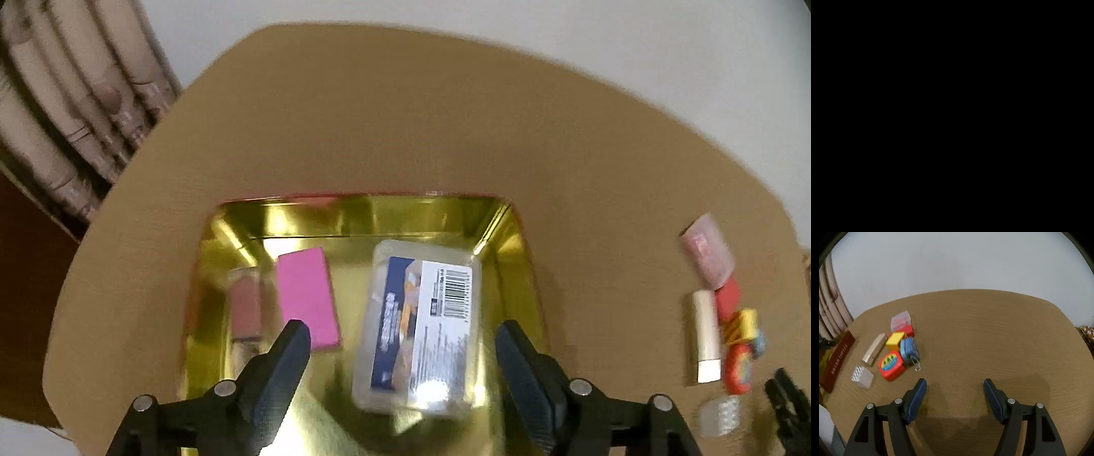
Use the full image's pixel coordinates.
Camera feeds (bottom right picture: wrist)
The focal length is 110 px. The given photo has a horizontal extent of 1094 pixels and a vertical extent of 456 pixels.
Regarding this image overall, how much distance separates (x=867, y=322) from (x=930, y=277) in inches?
13.51

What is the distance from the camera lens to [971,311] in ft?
0.726

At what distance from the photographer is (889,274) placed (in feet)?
1.294

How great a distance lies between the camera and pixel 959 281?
15.34 inches

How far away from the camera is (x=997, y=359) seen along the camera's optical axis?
0.139 m

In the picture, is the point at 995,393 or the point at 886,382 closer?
the point at 995,393

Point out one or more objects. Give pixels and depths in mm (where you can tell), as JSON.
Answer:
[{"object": "clear box", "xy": [900, 320]}, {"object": "zigzag-patterned white block", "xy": [862, 376]}, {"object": "gold tube", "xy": [874, 349], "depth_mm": 165}, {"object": "red tape measure", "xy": [891, 365], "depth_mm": 135}, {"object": "blue tin", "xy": [909, 349], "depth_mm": 137}, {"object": "yellow block", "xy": [895, 339], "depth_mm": 156}]

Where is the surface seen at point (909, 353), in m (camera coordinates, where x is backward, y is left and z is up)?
(-0.138, 0.064, -0.003)

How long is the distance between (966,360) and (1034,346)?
123 mm

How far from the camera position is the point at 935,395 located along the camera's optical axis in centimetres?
11.8

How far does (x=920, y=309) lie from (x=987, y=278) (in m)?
0.316

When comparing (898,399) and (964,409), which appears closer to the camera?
(898,399)

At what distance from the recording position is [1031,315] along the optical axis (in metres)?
0.205

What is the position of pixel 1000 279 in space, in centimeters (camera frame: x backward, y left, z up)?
(-33.2, -19.2, 30.1)

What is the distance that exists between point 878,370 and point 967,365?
0.505 ft

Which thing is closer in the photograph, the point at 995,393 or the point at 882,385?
the point at 995,393

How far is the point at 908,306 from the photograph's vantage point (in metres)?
0.285

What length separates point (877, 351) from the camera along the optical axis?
17.3 centimetres
